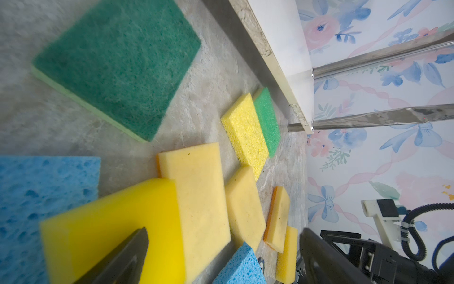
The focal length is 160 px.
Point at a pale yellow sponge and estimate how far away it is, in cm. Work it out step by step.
Location: (240, 119)
Endpoints: (234, 103), (258, 178)
Apparent size = sqrt((258 - 234)^2 + (178 - 103)^2) = 79 px
True size ≈ 12.8 cm
Distance = focal length * true size / apparent size = 160 * 12.8 / 79 = 25.9 cm
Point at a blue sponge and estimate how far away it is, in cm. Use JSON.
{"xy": [46, 185], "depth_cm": 8.2}
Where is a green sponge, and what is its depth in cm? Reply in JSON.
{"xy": [117, 63], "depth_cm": 10.6}
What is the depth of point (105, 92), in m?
0.10
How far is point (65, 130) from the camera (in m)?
0.10
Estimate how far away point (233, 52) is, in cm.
25.5
